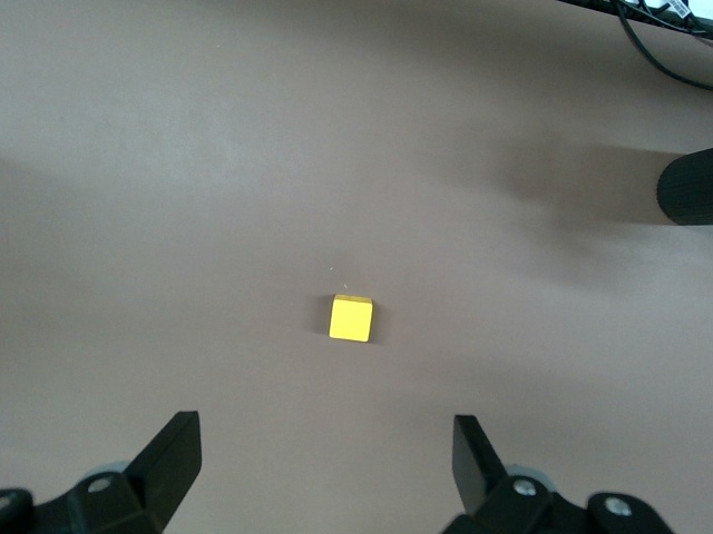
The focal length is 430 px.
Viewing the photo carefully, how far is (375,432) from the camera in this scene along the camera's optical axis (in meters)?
0.604

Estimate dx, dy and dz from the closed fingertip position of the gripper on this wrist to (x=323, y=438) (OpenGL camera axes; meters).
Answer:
(-0.039, -0.180, -0.441)

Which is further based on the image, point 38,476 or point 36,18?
point 38,476

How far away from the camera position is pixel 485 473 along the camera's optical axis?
11.4cm

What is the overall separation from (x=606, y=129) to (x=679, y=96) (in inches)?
4.06

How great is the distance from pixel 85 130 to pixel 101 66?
0.088 metres

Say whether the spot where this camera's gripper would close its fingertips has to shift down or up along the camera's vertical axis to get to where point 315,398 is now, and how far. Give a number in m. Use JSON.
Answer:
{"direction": "down", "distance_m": 0.122}

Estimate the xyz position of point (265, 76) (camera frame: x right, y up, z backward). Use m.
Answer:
(-0.123, 0.254, -0.565)

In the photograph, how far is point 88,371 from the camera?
1.964 ft

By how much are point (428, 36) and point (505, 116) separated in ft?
0.476

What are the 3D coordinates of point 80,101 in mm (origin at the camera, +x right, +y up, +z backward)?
(-371, 223, -568)

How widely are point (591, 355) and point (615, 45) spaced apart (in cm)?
41.5

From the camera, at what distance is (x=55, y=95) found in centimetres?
56.8

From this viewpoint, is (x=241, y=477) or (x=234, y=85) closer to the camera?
(x=234, y=85)

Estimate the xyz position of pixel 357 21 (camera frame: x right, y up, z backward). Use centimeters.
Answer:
(-0.3, 32.3, -55.8)

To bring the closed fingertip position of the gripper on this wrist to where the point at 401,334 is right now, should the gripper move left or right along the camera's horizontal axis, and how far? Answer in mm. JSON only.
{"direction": "right", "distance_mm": 69}

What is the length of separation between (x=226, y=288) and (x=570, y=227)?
0.474m

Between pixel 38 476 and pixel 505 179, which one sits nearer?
pixel 505 179

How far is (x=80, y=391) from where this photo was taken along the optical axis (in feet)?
1.972

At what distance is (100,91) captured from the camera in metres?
0.567

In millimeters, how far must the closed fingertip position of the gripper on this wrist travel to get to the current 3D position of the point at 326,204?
441

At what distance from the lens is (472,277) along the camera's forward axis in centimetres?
58.5

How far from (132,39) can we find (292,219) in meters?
0.316

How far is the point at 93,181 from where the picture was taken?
0.577 metres

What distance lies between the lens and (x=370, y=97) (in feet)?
1.857
